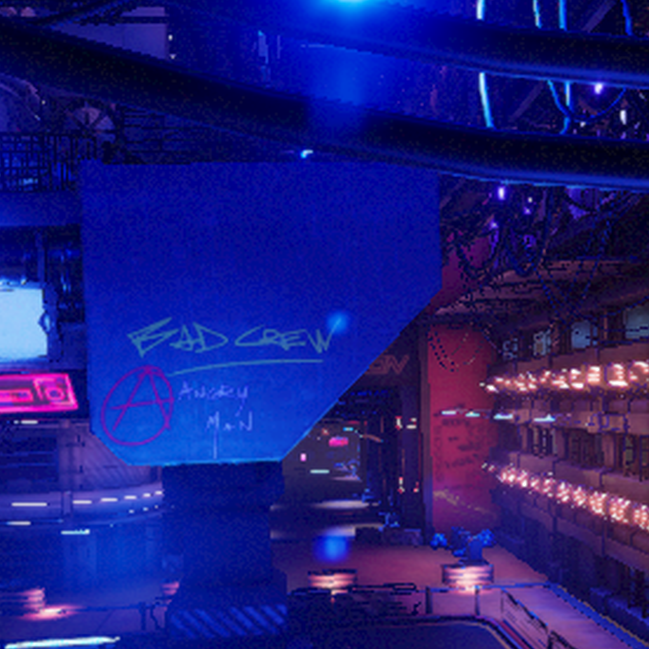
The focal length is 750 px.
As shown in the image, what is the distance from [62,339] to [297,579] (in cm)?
2307

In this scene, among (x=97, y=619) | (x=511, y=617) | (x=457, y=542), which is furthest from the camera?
(x=457, y=542)

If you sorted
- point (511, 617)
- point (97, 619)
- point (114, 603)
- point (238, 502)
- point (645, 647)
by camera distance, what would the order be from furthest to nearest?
point (114, 603) → point (97, 619) → point (511, 617) → point (645, 647) → point (238, 502)

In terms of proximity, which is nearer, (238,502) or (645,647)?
(238,502)

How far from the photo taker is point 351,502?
60.9 meters

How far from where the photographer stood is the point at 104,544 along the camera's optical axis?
118ft

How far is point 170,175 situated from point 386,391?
112ft

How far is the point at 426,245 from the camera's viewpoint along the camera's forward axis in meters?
16.0

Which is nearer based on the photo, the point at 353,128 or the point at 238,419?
the point at 353,128

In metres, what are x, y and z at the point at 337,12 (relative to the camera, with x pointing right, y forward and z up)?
(0.04, 2.40, 0.92)

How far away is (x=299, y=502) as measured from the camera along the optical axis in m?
61.6

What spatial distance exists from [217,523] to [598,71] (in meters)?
17.1

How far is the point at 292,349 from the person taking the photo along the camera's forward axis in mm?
15614

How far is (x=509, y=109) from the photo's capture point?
610 inches

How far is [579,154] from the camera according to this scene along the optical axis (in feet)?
7.29

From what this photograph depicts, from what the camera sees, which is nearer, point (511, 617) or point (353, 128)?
point (353, 128)

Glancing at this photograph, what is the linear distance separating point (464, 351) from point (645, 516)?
20489 millimetres

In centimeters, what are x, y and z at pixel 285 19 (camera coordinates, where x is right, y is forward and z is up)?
(-11, 241, 90)

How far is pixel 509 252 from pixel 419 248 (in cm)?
407

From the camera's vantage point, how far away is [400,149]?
7.26 ft

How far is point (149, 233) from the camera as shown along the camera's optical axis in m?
15.7

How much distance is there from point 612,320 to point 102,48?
28518mm

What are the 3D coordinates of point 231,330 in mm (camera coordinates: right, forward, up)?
(-1894, 15583, -205)
